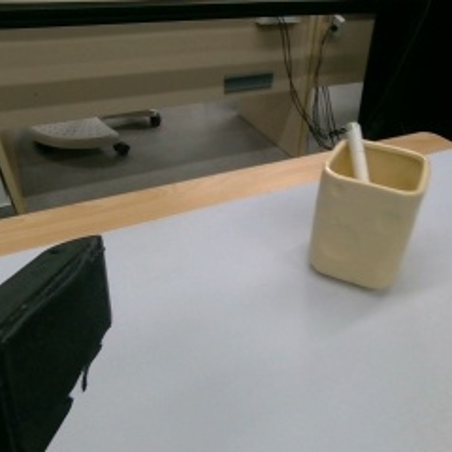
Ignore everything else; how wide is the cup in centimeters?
8.0 centimetres.

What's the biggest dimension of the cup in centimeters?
12.7 centimetres.

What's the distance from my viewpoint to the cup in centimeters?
32.6 centimetres.

